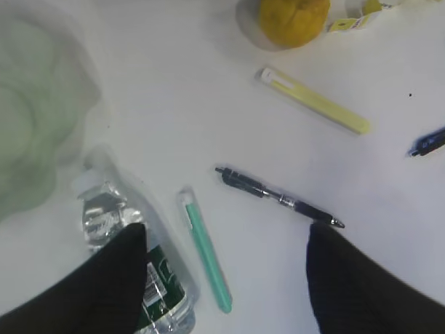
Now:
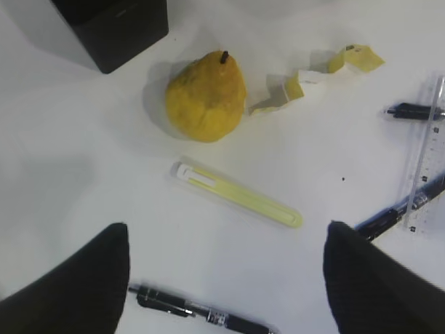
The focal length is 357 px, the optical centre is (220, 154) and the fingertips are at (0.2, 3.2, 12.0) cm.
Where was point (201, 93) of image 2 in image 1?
out of view
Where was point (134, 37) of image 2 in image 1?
out of view
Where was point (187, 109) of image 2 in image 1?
[279, 9]
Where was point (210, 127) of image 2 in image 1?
[297, 27]
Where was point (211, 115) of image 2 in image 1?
[299, 16]
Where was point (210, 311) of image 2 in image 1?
[282, 195]
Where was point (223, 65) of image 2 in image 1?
out of view
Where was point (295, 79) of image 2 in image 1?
out of view
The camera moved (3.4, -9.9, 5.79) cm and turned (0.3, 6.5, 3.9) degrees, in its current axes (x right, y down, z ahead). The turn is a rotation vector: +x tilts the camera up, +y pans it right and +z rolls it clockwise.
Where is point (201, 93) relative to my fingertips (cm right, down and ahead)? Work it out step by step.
Same point in image 1: out of view, so can't triangulate
Depth ≈ 27.3 cm
Right of the camera = (x − centre x) × depth ÷ focal length = (201 − 220) × 27.3 ÷ 357 = -1.5 cm
Down from the camera = (y − centre y) × depth ÷ focal length = (93 − 154) × 27.3 ÷ 357 = -4.7 cm
From the fingertips = (right, down, depth) − fingertips = (-1.5, -4.7, 27.3) − (0.2, 3.2, 12.0) = (-1.7, -7.9, 15.3) cm
Between the fingers? no
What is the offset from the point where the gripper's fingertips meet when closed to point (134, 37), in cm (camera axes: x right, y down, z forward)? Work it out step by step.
Same point in image 1: out of view, so can't triangulate
Depth ≈ 29.8 cm
Right of the camera = (x − centre x) × depth ÷ focal length = (134 − 220) × 29.8 ÷ 357 = -7.2 cm
Down from the camera = (y − centre y) × depth ÷ focal length = (37 − 154) × 29.8 ÷ 357 = -9.8 cm
From the fingertips = (right, down, depth) − fingertips = (-7.2, -9.8, 29.8) − (0.2, 3.2, 12.0) = (-7.4, -13.0, 17.8) cm
Between the fingers? no
